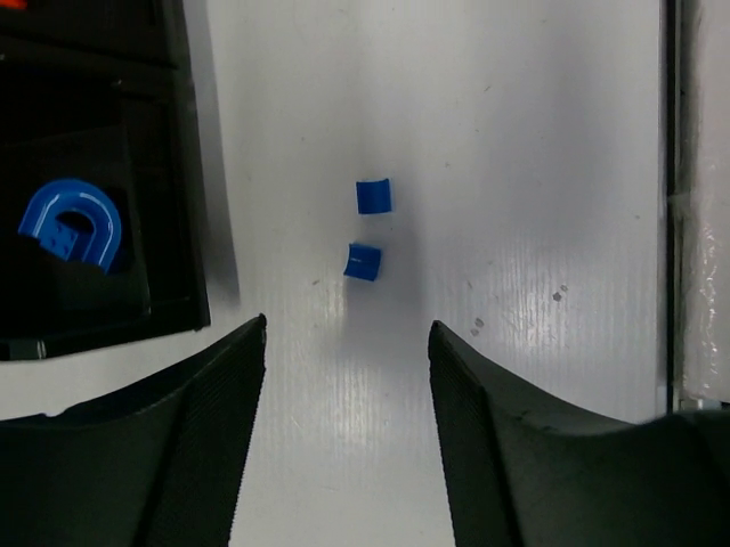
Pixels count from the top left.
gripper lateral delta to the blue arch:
left by 14.8 centimetres
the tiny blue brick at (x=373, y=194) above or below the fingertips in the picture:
above
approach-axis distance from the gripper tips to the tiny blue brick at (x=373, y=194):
8.9 centimetres
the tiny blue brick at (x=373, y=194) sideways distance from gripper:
right by 1.0 centimetres
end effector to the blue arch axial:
9.1 centimetres
